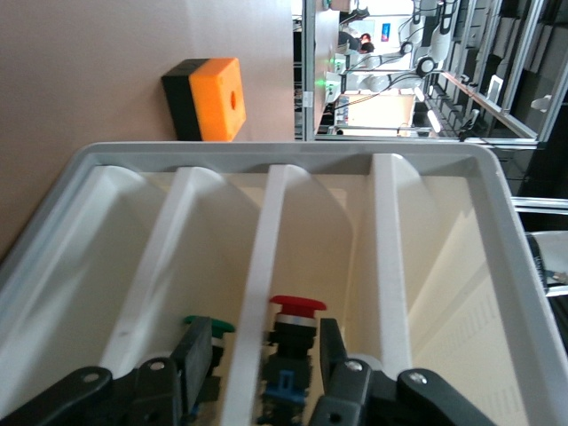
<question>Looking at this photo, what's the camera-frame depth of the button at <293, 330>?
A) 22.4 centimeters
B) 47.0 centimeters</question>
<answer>A</answer>
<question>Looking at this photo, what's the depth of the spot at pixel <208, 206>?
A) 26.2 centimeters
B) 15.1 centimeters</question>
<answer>A</answer>
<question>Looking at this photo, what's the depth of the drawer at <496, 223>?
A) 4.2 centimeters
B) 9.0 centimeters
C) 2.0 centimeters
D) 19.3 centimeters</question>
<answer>D</answer>
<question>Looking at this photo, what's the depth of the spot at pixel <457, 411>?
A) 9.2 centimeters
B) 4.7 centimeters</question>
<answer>A</answer>
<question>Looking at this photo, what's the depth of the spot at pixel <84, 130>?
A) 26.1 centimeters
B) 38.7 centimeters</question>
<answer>A</answer>
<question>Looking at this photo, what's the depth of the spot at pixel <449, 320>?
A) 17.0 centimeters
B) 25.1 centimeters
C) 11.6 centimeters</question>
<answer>B</answer>
